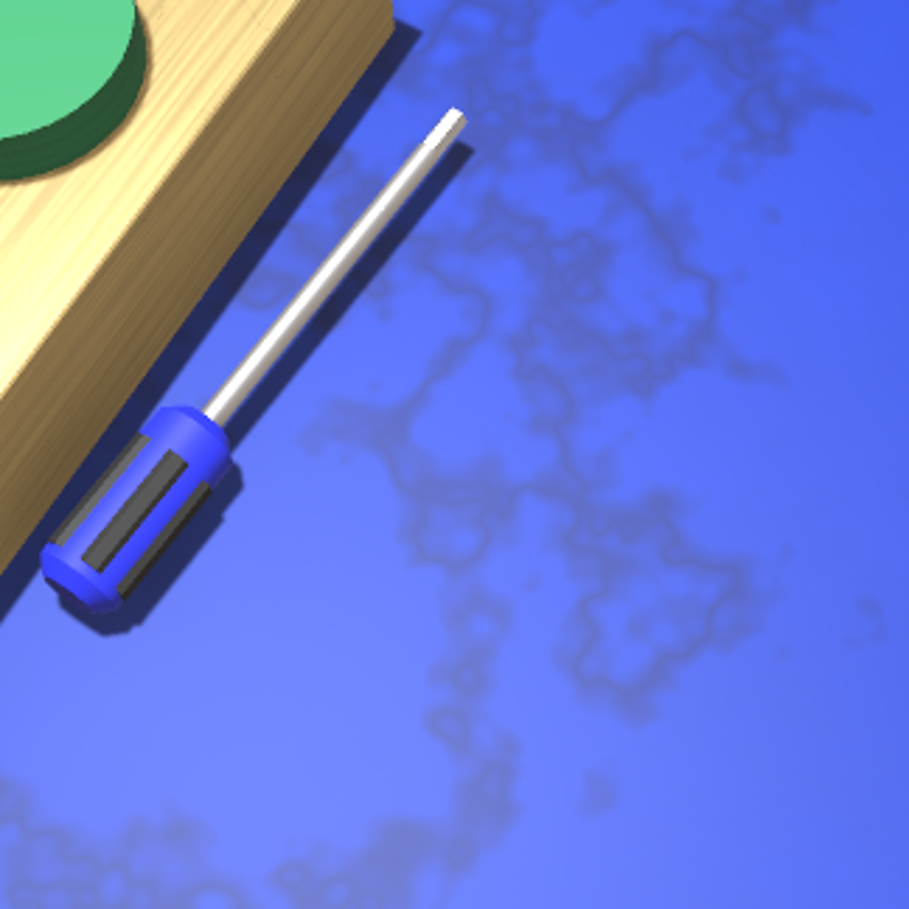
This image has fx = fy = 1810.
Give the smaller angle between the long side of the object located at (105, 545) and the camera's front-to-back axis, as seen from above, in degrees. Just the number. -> 37
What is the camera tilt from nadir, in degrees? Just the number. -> 26
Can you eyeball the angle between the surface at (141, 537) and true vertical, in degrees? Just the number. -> 38
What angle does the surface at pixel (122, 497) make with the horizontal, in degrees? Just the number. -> 7
